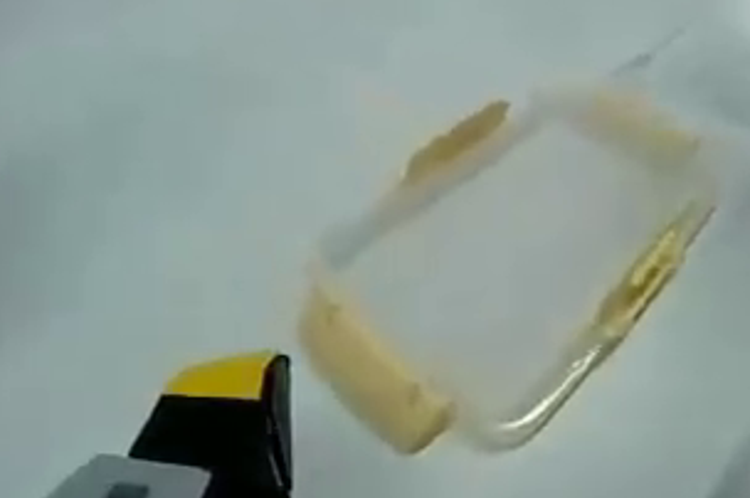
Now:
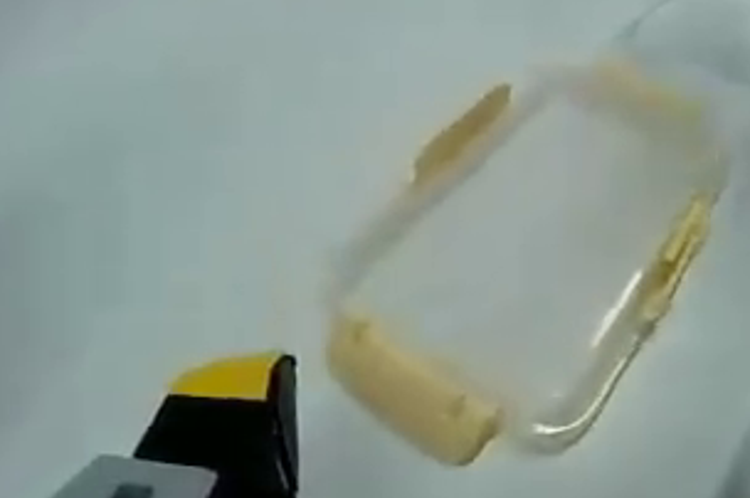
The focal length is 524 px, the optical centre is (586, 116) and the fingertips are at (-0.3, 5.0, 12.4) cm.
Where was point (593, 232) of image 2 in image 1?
[571, 252]
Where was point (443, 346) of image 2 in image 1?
[413, 338]
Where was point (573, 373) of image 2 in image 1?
[531, 378]
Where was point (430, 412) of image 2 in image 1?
[387, 398]
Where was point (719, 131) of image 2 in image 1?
[712, 168]
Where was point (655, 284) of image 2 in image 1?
[619, 305]
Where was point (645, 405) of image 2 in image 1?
[597, 416]
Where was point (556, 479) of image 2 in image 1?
[513, 475]
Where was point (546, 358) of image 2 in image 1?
[509, 362]
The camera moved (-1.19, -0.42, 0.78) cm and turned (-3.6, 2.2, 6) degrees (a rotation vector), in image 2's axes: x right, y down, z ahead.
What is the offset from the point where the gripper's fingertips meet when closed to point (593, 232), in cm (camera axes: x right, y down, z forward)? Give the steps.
In image 1: (571, 252)
Lens distortion: small
Without the rotation = (571, 252) rotated by (3.6, -2.2, -6) degrees = (564, 219)
Parallax in x = 564 - 593 = -29 px
Pixels from centre = 564 - 586 = -22 px
Depth = (focal length * move right - pixels from centre * move ahead) / parallax = (524 * (-1.19) - (-22) * 0.78) / (-29) = (-623.56 - (-17.16)) / (-29) = -606.4 / (-29) = 20.9 cm
Right of the camera = (x - centre x) * depth / focal length = (593 - 586) * 20.9 / 524 = 0.3 cm
Down from the camera = (y - centre y) * depth / focal length = (232 - 116) * 20.9 / 524 = 4.6 cm
Offset = (right, down, depth) - fingertips = (0.3, 4.6, 20.9) - (-0.3, 5.0, 12.4) = (0.6, -0.4, 8.5) cm
If I closed now, would that point be between the fingertips? no
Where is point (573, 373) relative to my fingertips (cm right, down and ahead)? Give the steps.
In image 1: (531, 378)
Lens distortion: large, but it has little effect on this depth
Without the rotation = (531, 378) rotated by (3.6, -2.2, -6) degrees = (538, 344)
Parallax in x = 538 - 573 = -35 px
Pixels from centre = 538 - 586 = -48 px
Depth = (focal length * move right - pixels from centre * move ahead) / parallax = (524 * (-1.19) - (-48) * 0.78) / (-35) = (-623.56 - (-37.44)) / (-35) = -586.12 / (-35) = 16.7 cm
Right of the camera: about -0.4 cm
Down from the camera: about 8.9 cm
Offset = (right, down, depth) - fingertips = (-0.4, 8.9, 16.7) - (-0.3, 5.0, 12.4) = (-0.1, 3.9, 4.3) cm
If I closed now, would that point be between the fingertips? no
